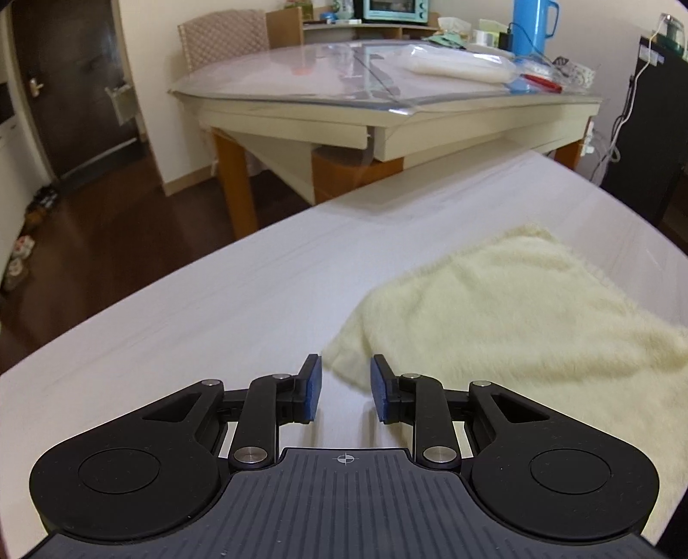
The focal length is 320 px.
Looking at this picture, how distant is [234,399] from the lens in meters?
0.09

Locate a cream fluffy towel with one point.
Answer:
[516,322]

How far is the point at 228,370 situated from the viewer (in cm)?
19.4

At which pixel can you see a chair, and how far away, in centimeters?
(223, 39), 107.9 centimeters

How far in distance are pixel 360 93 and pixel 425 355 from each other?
0.904 ft

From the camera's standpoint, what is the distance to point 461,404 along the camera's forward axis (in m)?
0.09

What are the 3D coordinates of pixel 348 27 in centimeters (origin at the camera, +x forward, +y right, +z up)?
(134.4, 2.1, 139.2)

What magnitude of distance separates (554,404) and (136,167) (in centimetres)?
263.9

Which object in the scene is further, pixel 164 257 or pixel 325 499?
pixel 164 257

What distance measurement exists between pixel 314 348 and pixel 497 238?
0.638 feet

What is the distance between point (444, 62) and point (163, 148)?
155.6 centimetres

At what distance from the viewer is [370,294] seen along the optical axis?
234mm

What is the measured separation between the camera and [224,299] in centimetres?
23.7

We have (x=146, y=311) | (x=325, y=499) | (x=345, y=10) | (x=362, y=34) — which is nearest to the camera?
(x=325, y=499)

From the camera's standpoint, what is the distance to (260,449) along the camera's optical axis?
6.3 cm

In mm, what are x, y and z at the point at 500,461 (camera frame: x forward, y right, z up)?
(52, 31, -36)

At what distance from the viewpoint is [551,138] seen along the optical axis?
0.56 m

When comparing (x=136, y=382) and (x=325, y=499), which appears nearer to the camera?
(x=325, y=499)

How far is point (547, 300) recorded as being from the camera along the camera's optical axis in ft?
0.72

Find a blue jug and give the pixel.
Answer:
[531, 26]

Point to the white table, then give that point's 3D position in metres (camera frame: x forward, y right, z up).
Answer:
[215,310], at (0.229, -0.097, -0.020)
